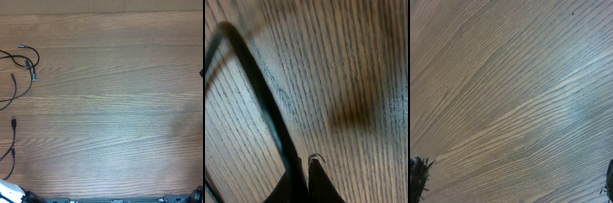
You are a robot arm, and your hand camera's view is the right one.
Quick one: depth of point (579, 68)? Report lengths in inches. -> 11.5 in
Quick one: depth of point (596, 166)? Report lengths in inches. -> 11.4 in
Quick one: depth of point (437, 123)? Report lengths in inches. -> 18.3 in
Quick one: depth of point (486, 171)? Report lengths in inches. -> 15.7 in
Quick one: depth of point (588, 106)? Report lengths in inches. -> 11.4 in
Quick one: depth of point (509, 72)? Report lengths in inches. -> 14.0 in
